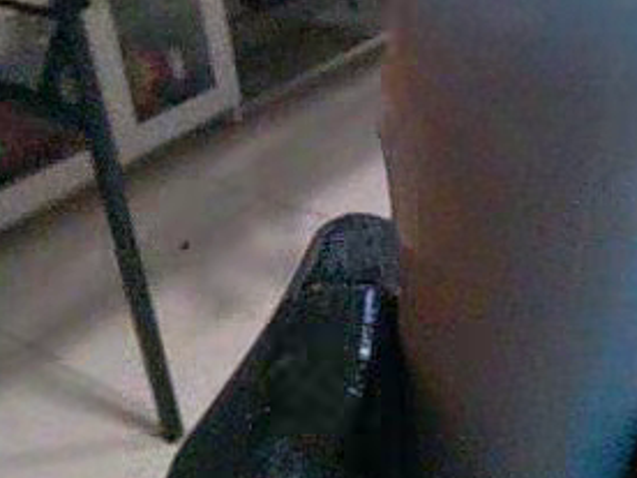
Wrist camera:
(1) I need to know which of the point at (x=271, y=384) and the point at (x=86, y=84) is farther from the camera. Reply in plain English.
Solution: Comparing how far the point at (x=271, y=384) and the point at (x=86, y=84) are from the camera, the farther is the point at (x=86, y=84).
(2) What is the depth value of the point at (x=495, y=347) (inches)? Reply in plain English.
Solution: The point at (x=495, y=347) lies at roughly 2.4 in from the camera.
(3) Give me the depth of the point at (x=195, y=467). (Unit: inches) Reply in plain English.
Solution: In this image, the depth of the point at (x=195, y=467) is roughly 2.6 in.
(4) What's the straight distance from the point at (x=437, y=245) over to the point at (x=495, y=347) (inches)? Reply in plain English.
Solution: Taking depth into account, the point at (x=437, y=245) and the point at (x=495, y=347) are 0.3 in apart.
